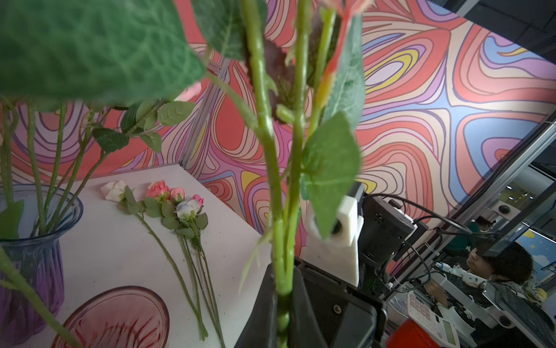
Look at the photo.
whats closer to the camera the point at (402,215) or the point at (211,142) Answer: the point at (402,215)
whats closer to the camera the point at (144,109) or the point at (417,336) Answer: the point at (144,109)
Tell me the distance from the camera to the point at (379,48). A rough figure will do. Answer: roughly 25 inches
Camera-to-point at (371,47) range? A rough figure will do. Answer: roughly 25 inches
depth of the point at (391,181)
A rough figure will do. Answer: roughly 27 inches
